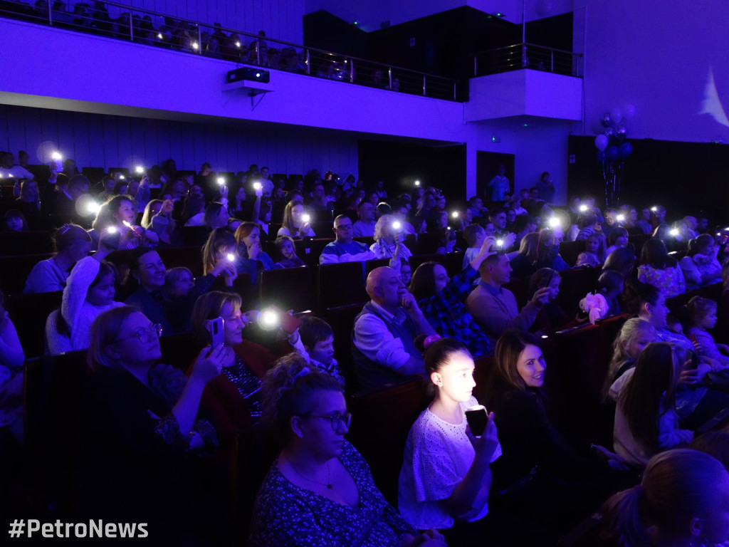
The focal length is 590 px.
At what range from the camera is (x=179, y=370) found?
1902mm

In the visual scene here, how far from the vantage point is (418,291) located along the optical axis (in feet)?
10.5

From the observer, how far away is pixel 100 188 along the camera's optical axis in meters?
6.89

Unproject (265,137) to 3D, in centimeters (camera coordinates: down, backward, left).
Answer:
(-256, -1120, 186)

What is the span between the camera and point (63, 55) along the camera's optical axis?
634 centimetres

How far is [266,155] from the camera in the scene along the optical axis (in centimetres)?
1127

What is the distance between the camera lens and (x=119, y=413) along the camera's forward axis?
1483mm

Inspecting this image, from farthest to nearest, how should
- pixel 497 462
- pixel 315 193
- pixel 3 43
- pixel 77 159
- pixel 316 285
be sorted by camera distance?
1. pixel 77 159
2. pixel 315 193
3. pixel 3 43
4. pixel 316 285
5. pixel 497 462

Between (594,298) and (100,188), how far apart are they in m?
5.70

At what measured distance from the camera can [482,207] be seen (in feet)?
28.7

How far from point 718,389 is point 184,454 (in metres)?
2.60

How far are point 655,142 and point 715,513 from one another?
1002 cm

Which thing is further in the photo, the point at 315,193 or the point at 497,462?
the point at 315,193

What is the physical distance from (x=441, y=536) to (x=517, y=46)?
10434 millimetres

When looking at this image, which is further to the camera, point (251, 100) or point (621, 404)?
point (251, 100)

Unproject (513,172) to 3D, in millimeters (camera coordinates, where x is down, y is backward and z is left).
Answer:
(-2050, -12062, -3035)

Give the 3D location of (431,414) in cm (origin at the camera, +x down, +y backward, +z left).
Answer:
(45, -190, -22)

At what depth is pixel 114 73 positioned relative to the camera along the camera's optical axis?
6.73 m

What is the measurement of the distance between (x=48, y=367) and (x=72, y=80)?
551 cm

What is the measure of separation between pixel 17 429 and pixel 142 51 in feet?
19.4

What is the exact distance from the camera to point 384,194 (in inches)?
403

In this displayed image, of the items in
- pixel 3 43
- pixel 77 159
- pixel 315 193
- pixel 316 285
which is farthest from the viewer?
pixel 77 159

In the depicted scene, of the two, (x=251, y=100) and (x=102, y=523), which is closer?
(x=102, y=523)
